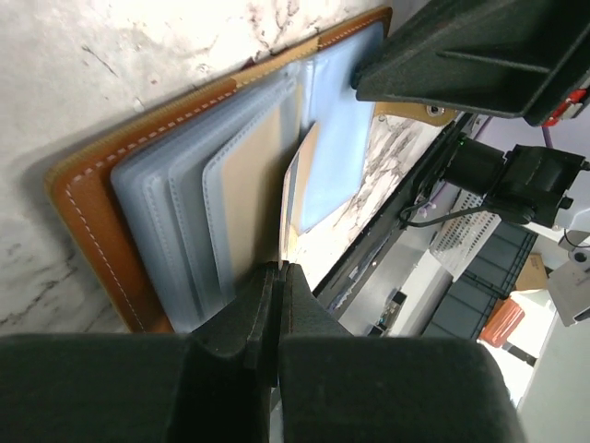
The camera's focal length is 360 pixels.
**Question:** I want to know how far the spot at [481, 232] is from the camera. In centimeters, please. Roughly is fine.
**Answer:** Approximately 93 cm.

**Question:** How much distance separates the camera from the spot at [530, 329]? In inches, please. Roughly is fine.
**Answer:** 98 in, roughly.

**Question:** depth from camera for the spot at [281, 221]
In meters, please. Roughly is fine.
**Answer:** Estimated at 0.13 m.

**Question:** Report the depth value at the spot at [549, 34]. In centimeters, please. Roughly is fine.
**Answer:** 15 cm.

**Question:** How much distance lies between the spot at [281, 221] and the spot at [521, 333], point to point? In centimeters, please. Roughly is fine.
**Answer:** About 293 cm, straight-line.

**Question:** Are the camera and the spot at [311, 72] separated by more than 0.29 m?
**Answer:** no

